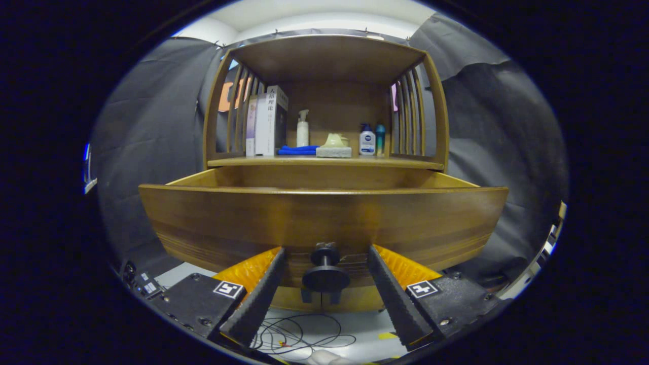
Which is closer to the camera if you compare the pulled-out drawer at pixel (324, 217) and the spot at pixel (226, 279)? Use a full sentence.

Comparing the pulled-out drawer at pixel (324, 217) and the spot at pixel (226, 279), the smaller distance from the camera belongs to the spot at pixel (226, 279).

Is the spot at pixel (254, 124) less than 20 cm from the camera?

nope

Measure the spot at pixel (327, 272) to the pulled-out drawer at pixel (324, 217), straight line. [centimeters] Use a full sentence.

The pulled-out drawer at pixel (324, 217) lies at a distance from the spot at pixel (327, 272) of about 5 cm.

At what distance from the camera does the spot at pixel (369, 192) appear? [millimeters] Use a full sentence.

From the lens, the spot at pixel (369, 192) is about 131 mm away.

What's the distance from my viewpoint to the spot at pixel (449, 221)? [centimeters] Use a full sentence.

Measured from the camera, the spot at pixel (449, 221) is 15 cm away.

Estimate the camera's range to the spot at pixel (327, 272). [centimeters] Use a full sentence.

The estimated depth of the spot at pixel (327, 272) from the camera is 11 cm.

